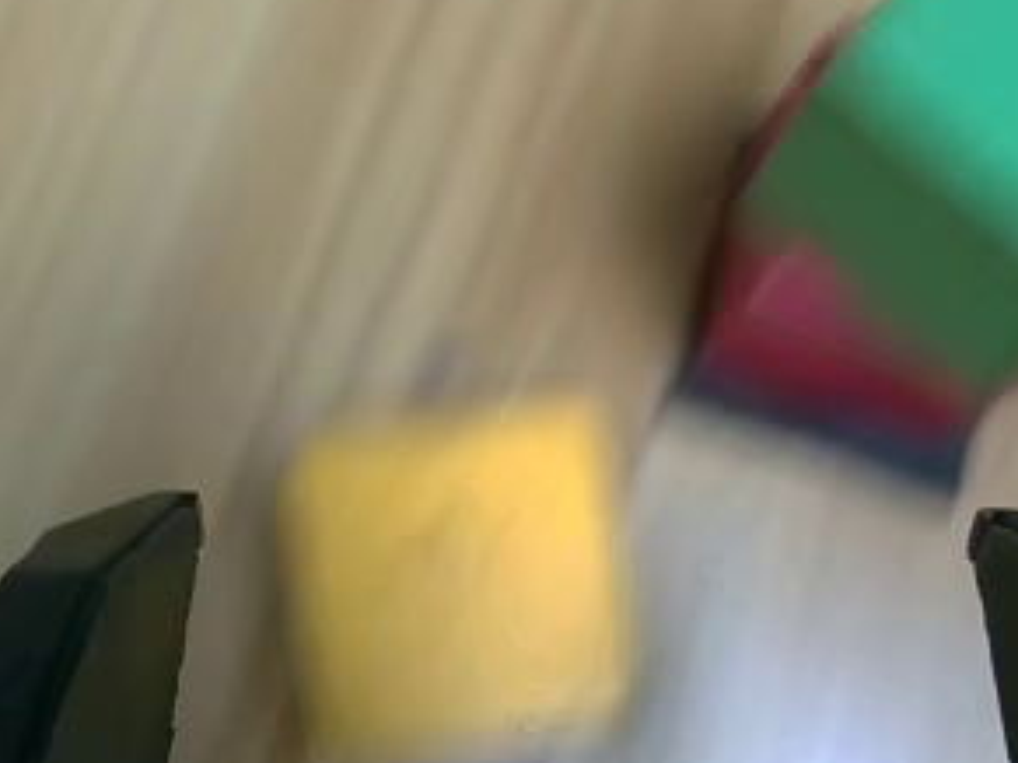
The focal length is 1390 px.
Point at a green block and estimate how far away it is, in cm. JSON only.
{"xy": [1016, 145], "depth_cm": 13.6}
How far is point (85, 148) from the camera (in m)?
0.215
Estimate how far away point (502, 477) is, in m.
0.170
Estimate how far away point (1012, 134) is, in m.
0.136
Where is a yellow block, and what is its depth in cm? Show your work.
Pixel: (449, 540)
Edge pixels: (295, 604), (620, 557)
Size in pixels = √((620 − 295)² + (604 − 557)²) = 328 px
Physical size ≈ 4.0 cm
Depth = focal length × physical size ÷ size in pixels = 1390 × 4.0 ÷ 328 = 17.0 cm
